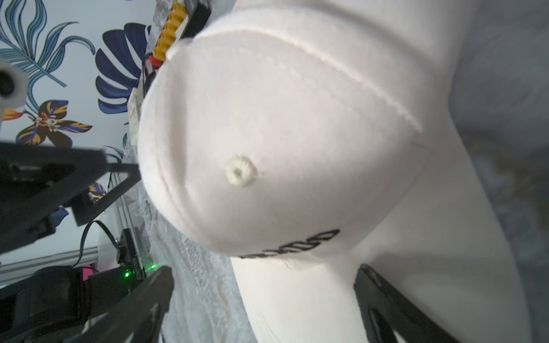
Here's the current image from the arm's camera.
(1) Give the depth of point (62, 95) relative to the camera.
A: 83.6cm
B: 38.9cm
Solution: B: 38.9cm
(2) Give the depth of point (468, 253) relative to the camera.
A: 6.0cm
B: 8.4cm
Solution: B: 8.4cm
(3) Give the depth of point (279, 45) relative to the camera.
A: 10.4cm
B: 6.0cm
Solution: B: 6.0cm
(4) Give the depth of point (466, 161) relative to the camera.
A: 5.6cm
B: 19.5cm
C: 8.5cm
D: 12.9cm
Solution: C: 8.5cm
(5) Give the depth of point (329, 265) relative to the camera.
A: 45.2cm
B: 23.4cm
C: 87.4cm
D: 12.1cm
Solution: D: 12.1cm
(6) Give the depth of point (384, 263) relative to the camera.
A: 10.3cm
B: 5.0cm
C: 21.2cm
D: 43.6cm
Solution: A: 10.3cm
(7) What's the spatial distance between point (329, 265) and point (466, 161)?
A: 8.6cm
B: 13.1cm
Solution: A: 8.6cm
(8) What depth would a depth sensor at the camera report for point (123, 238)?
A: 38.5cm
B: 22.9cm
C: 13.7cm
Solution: A: 38.5cm
